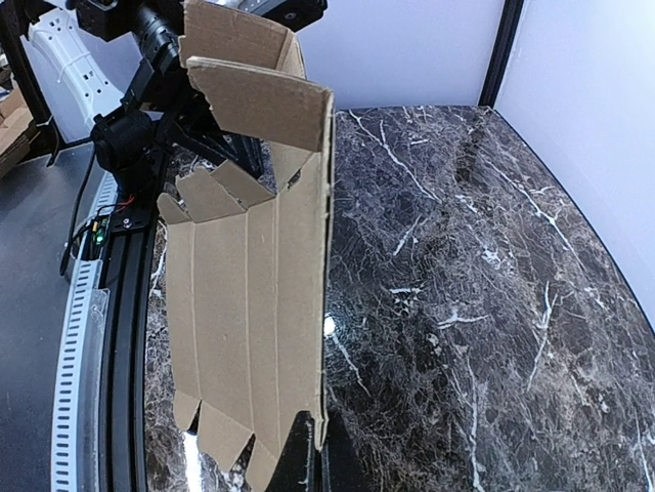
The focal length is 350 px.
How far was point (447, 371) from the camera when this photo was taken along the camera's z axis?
13.84 inches

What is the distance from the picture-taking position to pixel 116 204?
0.492 meters

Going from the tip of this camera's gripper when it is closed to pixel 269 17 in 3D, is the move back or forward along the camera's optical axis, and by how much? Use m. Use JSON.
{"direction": "forward", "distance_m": 0.088}

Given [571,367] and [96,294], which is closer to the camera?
[571,367]

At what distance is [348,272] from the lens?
433 millimetres

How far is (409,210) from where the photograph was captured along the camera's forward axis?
1.633 ft

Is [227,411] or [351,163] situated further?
[351,163]

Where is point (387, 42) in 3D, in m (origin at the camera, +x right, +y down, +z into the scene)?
(0.140, -0.412, 0.618)

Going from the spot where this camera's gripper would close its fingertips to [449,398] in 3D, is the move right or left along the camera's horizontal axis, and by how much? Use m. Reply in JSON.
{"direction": "right", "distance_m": 0.140}

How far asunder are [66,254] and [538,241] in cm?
71.4

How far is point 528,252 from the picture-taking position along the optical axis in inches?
17.77

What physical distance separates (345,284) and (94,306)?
325 millimetres

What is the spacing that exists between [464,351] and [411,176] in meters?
0.293

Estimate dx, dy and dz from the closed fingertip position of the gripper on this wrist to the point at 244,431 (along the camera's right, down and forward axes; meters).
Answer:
(-0.060, 0.096, 0.158)

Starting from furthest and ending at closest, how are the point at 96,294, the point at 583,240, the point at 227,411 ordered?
1. the point at 583,240
2. the point at 96,294
3. the point at 227,411

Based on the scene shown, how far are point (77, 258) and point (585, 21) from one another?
3.058 feet

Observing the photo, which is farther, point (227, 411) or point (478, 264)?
point (478, 264)

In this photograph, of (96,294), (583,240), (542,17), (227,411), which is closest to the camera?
(227,411)

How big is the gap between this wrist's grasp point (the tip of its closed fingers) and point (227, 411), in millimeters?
207

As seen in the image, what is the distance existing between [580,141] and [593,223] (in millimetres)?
152

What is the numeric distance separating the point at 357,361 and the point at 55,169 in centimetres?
68.3

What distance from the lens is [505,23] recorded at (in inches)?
23.06

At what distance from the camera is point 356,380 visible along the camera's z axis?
1.143 feet

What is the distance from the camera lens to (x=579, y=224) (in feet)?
1.602

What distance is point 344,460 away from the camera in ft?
0.219

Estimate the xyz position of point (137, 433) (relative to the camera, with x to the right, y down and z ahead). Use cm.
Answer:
(-19.1, 19.7, 30.2)

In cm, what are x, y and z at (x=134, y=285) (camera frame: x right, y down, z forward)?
(-24.0, 5.0, 41.4)
